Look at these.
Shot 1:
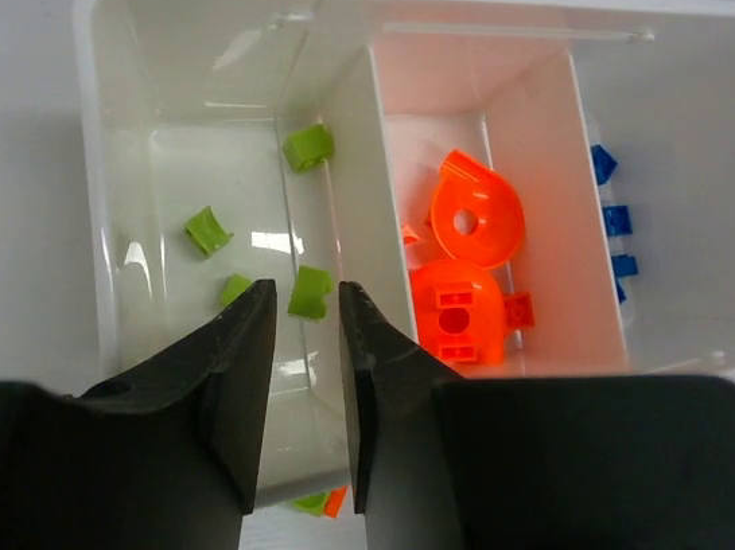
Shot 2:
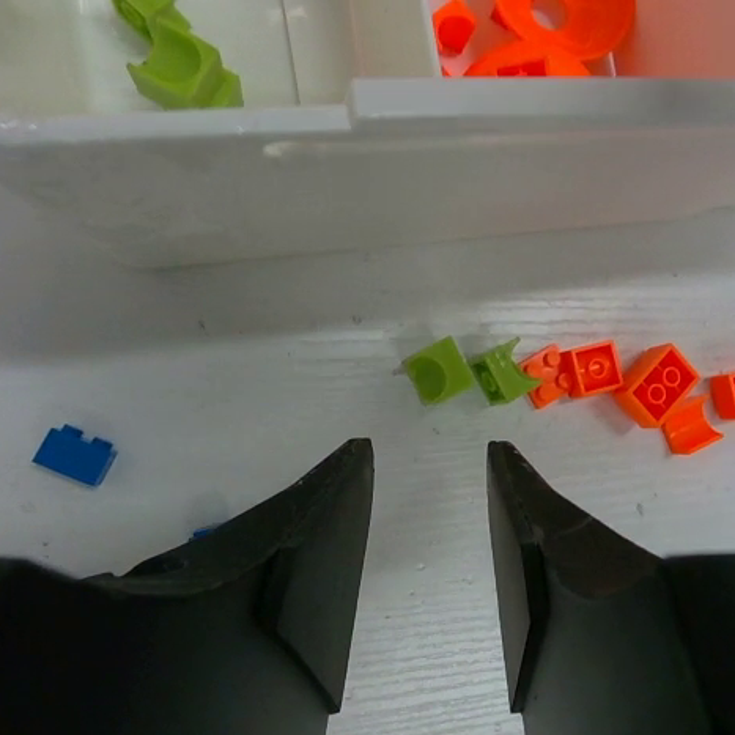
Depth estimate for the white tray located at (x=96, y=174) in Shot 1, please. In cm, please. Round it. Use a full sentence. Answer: The distance from the camera to the white tray located at (x=96, y=174) in Shot 1 is 13 cm.
